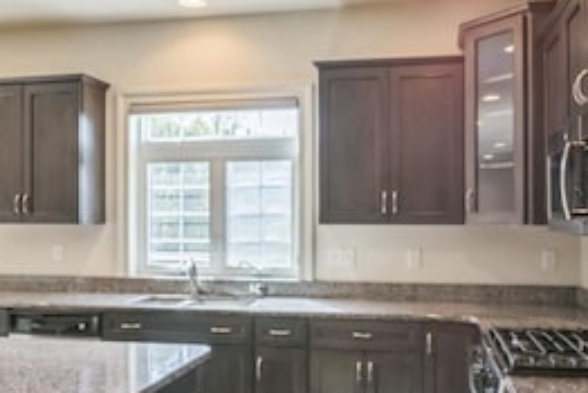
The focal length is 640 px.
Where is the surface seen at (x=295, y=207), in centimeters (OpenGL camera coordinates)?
(1, -8, -414)

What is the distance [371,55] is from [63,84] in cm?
195

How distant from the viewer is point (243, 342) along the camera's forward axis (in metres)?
3.56

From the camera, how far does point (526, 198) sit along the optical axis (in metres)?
3.07

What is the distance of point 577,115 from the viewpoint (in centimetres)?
244

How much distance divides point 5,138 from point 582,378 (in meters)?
3.65

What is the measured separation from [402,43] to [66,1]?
2.08 m

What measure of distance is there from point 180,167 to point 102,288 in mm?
985

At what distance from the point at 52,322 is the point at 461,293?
8.03ft

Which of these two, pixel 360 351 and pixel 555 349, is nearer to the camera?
pixel 555 349

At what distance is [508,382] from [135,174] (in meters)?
3.10

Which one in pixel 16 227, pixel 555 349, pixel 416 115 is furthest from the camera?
pixel 16 227

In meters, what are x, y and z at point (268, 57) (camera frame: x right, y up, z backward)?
(-0.16, 0.89, -4.17)

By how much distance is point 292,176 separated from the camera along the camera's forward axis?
4.15m

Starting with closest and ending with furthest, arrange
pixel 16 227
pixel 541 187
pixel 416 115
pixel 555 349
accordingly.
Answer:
pixel 555 349 → pixel 541 187 → pixel 416 115 → pixel 16 227

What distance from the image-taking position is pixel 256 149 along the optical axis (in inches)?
166

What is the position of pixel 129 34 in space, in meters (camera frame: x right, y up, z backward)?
(-1.11, 1.09, -4.39)

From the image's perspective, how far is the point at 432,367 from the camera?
131 inches

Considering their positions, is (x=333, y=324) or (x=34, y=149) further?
(x=34, y=149)

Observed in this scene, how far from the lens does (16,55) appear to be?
4.58m

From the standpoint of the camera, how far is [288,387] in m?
3.50

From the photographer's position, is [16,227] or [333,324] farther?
[16,227]

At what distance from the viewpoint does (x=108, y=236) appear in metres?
4.39
